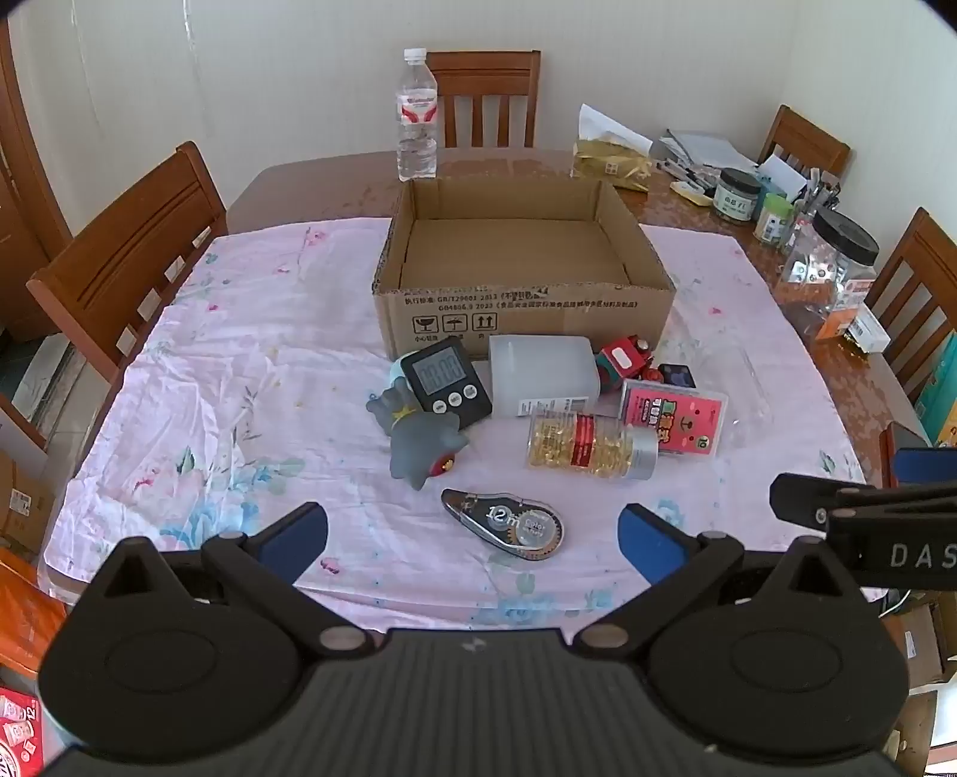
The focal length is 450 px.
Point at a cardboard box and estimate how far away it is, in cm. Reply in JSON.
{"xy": [479, 254], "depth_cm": 47.3}
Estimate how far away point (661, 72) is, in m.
1.063
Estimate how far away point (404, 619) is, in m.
0.252
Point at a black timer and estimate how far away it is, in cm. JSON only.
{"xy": [440, 373], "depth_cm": 34.0}
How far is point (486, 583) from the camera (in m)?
0.269
